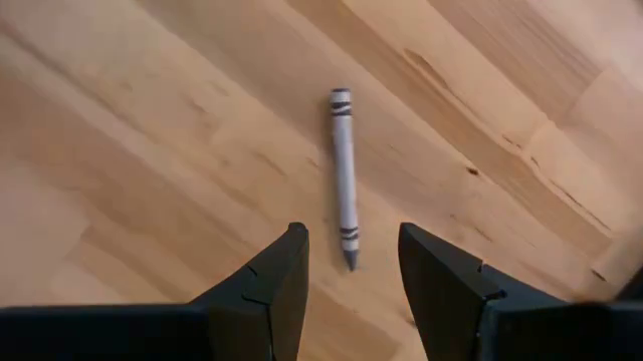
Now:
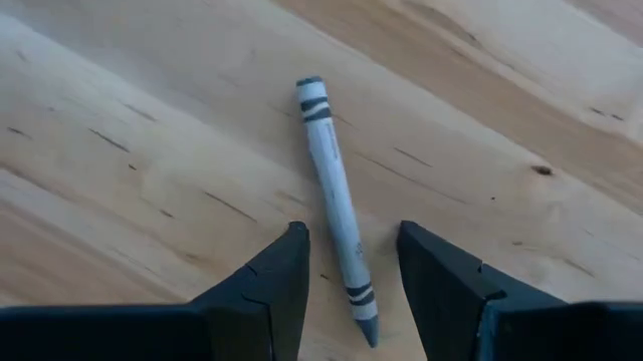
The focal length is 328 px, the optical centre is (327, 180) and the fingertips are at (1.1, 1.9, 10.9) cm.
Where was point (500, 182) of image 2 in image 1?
[447, 174]
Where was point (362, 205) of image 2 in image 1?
[359, 176]
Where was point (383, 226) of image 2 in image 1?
[370, 192]
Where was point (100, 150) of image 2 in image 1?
[184, 111]
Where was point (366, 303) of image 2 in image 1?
[353, 239]
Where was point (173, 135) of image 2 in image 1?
[239, 108]
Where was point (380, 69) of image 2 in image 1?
[385, 90]
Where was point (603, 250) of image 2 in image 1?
[500, 226]
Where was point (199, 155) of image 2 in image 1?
[255, 125]
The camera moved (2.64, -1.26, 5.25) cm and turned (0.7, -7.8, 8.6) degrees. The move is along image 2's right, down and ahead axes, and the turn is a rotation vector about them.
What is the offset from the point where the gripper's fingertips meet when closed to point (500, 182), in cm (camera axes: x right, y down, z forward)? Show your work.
Same point in image 1: (447, 174)
Lens distortion: small
With the camera's turn undone = (447, 174) rotated by (-0.7, 7.8, -8.6) degrees = (498, 155)
Parallax in y = 155 - 182 = -27 px
Pixels from centre = 155 - 180 = -25 px
Depth = (focal length * move down - pixels from centre * move ahead) / parallax = (328 * (-1.26) - (-25) * 5.25) / (-27) = (-413.28 - (-131.25)) / (-27) = -282.03 / (-27) = 10.4 cm
Right of the camera = (x - centre x) * depth / focal length = (500 - 327) * 10.4 / 328 = 5.5 cm
Down from the camera = (y - centre y) * depth / focal length = (182 - 180) * 10.4 / 328 = 0.1 cm
Offset = (right, down, depth) - fingertips = (5.5, 0.1, 10.4) - (1.1, 1.9, 10.9) = (4.4, -1.8, -0.5) cm
Between the fingers? no
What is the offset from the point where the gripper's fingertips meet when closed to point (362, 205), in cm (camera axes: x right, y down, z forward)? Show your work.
Same point in image 1: (359, 176)
Lens distortion: small
With the camera's turn undone = (359, 176) rotated by (-0.7, 7.8, -8.6) degrees = (404, 172)
Parallax in x = 404 - 362 = 42 px
Pixels from centre = 404 - 327 = 77 px
Depth = (focal length * move right - pixels from centre * move ahead) / parallax = (328 * 2.64 - 77 * 5.25) / 42 = (865.92 - 404.25) / 42 = 461.67 / 42 = 11.0 cm
Right of the camera = (x - centre x) * depth / focal length = (362 - 327) * 11.0 / 328 = 1.2 cm
Down from the camera = (y - centre y) * depth / focal length = (205 - 180) * 11.0 / 328 = 0.8 cm
Offset = (right, down, depth) - fingertips = (1.2, 0.8, 11.0) - (1.1, 1.9, 10.9) = (0.1, -1.1, 0.1) cm
Between the fingers? yes
